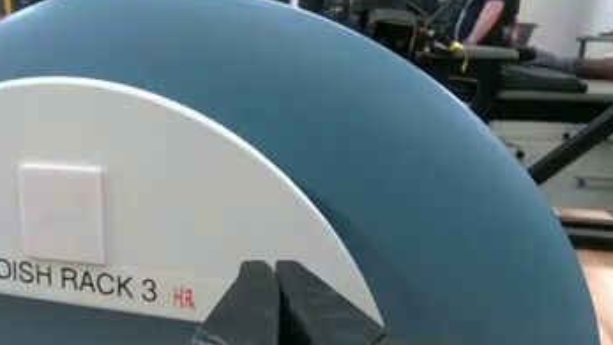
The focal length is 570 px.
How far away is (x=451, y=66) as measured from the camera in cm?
126.2

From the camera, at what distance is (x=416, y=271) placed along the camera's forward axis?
5.88 inches

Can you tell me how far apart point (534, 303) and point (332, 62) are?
0.264 feet

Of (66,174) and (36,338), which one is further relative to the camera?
(36,338)

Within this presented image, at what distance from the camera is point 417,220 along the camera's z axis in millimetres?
148

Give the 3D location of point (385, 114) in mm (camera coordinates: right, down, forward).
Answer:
(19, -14, 147)

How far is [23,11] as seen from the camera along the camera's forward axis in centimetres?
16.1

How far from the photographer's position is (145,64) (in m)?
0.149

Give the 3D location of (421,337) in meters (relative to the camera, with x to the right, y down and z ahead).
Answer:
(0.029, 0.043, 0.152)

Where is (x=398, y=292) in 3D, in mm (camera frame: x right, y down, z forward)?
(23, 31, 150)

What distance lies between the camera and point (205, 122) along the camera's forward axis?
141mm

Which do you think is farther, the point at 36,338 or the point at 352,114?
the point at 36,338

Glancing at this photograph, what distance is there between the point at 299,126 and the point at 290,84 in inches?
0.43

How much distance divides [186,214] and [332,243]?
0.125ft

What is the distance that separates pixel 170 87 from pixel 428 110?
0.066 m

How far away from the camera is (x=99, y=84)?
145mm

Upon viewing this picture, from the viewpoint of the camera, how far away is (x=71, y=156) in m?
0.147

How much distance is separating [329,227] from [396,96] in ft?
0.122

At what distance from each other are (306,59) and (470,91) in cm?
119.4

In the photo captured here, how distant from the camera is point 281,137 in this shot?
146 millimetres
